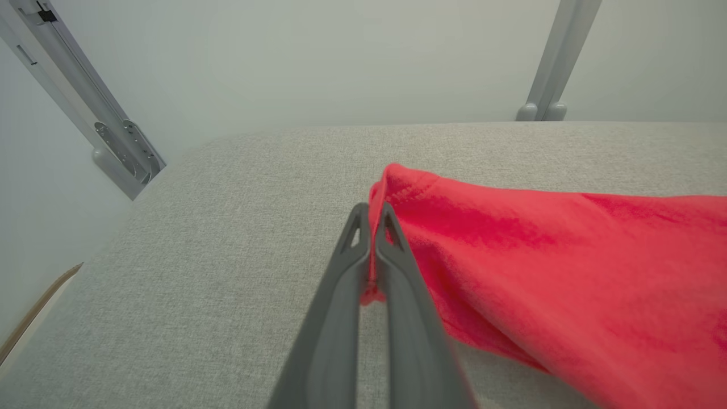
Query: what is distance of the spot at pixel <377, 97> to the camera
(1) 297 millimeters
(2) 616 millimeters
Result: 2
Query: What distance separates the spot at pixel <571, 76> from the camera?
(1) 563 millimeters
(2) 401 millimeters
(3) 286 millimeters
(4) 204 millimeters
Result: 1
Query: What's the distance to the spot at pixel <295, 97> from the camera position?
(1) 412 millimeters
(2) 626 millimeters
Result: 2
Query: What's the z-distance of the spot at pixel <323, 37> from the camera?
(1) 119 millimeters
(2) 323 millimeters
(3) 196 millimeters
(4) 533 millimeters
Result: 4
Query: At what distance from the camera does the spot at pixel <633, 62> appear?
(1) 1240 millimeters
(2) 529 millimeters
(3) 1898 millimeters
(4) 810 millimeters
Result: 2
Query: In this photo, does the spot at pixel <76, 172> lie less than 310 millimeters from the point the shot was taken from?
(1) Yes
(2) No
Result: 2
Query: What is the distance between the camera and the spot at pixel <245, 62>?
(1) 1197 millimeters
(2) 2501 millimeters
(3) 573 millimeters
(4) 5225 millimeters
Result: 3
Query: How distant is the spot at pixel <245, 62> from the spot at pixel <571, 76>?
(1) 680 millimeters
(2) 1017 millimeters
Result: 1
